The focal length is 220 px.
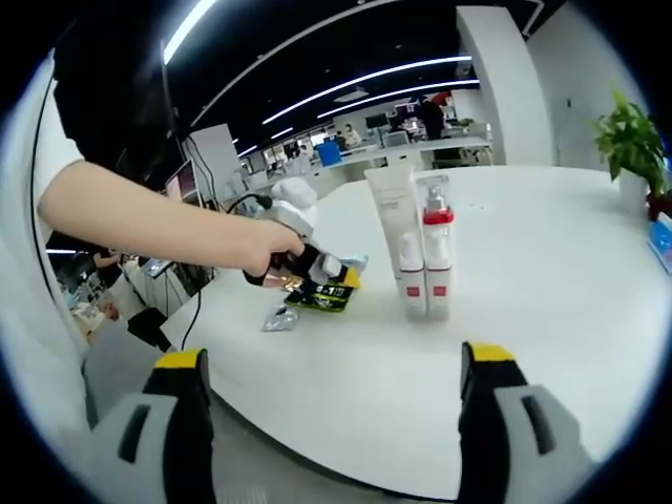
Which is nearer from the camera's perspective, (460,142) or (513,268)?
(513,268)

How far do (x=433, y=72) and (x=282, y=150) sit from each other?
14.181 ft

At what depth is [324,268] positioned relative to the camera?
30.2 cm

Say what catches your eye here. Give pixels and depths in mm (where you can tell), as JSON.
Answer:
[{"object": "white table", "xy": [546, 315]}, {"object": "pump bottle", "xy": [437, 257], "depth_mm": 213}]

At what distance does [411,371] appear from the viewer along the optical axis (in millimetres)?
203

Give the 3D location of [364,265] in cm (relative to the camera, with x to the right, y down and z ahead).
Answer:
(6.0, 2.8, 42.4)

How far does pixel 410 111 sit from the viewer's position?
3895 mm

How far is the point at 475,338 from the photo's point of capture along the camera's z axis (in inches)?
8.02

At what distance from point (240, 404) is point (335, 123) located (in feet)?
19.149

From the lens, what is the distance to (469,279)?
29.0cm

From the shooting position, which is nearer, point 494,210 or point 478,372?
point 478,372

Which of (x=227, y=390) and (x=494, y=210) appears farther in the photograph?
(x=494, y=210)

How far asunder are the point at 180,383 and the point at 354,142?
5389 millimetres

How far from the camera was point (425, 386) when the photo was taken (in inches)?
7.07

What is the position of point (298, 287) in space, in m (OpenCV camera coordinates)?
(-0.066, 0.068, 0.404)

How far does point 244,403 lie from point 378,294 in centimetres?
25.5

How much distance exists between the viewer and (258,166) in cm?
517.8

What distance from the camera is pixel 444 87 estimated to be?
385.9 cm
